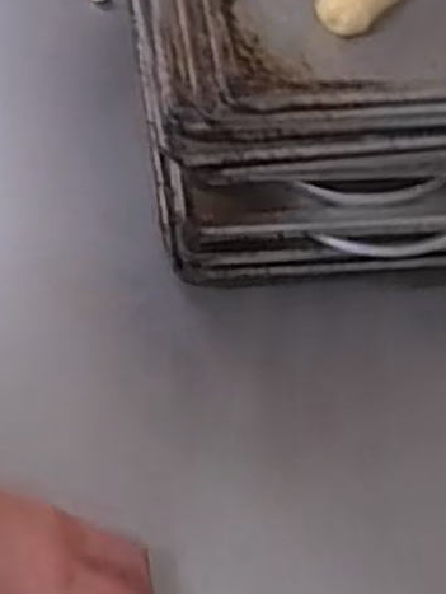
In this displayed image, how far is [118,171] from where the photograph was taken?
617 mm

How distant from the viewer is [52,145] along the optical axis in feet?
2.093

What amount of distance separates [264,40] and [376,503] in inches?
10.61

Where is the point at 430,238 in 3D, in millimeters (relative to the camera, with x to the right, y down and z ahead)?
(123, -36, 567)

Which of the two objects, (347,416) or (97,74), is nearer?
(347,416)

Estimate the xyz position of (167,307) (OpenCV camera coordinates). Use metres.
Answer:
(-0.036, 0.006, 0.586)

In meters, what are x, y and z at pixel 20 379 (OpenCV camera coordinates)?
(-0.122, 0.049, 0.552)

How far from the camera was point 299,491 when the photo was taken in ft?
1.804

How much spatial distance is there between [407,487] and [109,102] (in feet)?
1.074

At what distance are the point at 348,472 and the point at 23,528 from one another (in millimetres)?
215

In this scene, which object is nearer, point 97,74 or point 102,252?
point 102,252

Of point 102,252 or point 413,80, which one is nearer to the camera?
point 413,80

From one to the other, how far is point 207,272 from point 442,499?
0.620ft

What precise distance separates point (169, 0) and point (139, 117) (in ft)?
0.517

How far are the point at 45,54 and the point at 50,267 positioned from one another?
20.4cm

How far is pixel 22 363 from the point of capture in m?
0.556

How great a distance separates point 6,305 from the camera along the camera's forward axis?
566 millimetres

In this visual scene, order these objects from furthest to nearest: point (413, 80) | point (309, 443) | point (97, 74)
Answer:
point (97, 74) > point (309, 443) > point (413, 80)

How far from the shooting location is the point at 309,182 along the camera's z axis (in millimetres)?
528

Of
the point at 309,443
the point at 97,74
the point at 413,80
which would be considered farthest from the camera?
the point at 97,74

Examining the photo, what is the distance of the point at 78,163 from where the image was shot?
2.058 ft

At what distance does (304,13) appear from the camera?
0.483 metres

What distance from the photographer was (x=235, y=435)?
56.0cm
